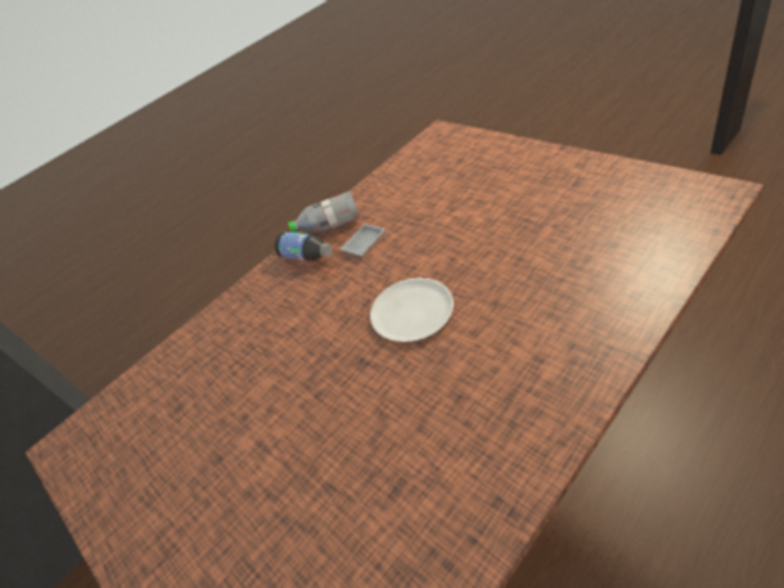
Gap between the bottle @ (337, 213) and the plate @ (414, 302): 0.265m
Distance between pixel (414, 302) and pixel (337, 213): 0.338m
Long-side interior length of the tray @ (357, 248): 0.088m
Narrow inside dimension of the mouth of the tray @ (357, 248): 0.056m
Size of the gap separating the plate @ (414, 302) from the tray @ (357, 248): 0.131m
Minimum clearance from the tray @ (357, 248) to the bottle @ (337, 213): 0.033m
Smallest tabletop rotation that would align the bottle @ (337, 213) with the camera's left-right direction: 16 degrees
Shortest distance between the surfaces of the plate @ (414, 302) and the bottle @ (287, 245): 0.187m
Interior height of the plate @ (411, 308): 0.010m
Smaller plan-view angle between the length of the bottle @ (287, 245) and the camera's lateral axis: 25 degrees
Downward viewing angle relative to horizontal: 43 degrees
